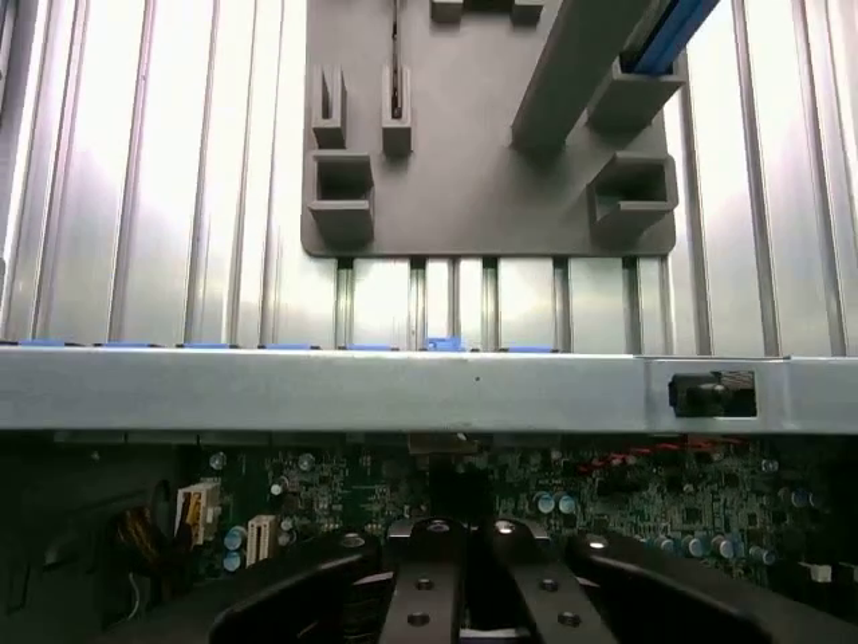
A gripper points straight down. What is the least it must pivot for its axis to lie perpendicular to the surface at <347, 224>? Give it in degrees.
87
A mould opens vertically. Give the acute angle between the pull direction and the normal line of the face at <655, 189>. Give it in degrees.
78
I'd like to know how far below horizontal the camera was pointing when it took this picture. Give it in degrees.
79
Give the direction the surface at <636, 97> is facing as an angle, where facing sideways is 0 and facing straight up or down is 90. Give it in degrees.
5
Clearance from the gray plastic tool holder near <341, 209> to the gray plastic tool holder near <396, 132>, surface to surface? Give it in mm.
23
